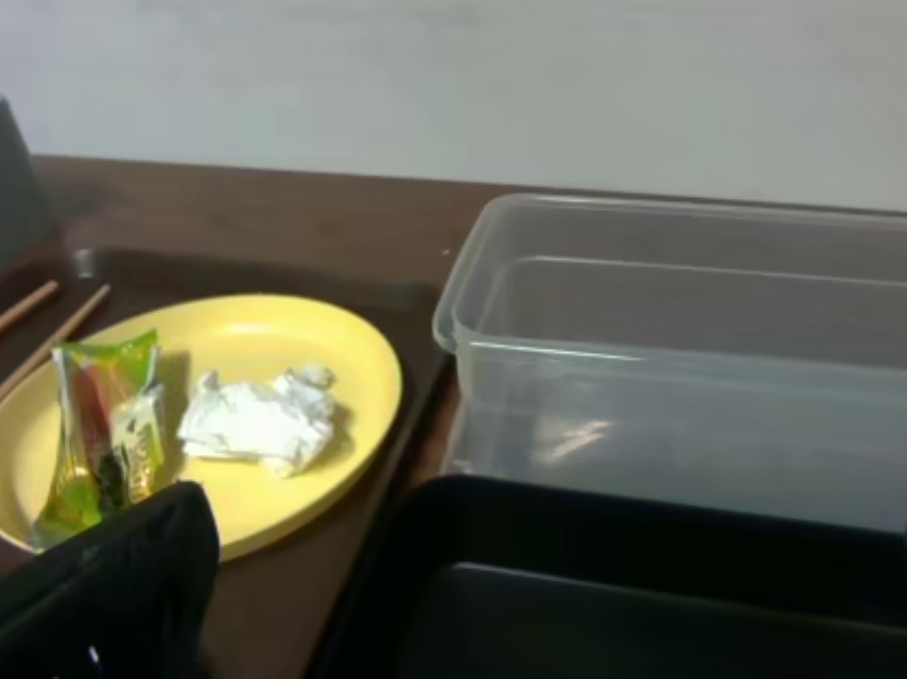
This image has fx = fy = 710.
From the camera's point of view, does the black tray at pixel [526, 582] need to move closer or farther to get to the plate at pixel [252, 335]?
Answer:
farther
Tell me if the gripper is on the right or left side of the plate at pixel [252, 335] as shown in the photo.
Answer:
right
To put the black tray at pixel [526, 582] where the plate at pixel [252, 335] is, should it go right or left in the photo?
Answer:
left
With respect to the image's vertical axis, is the black tray at pixel [526, 582] displaced down or up from the plate at pixel [252, 335]?
Answer:
down
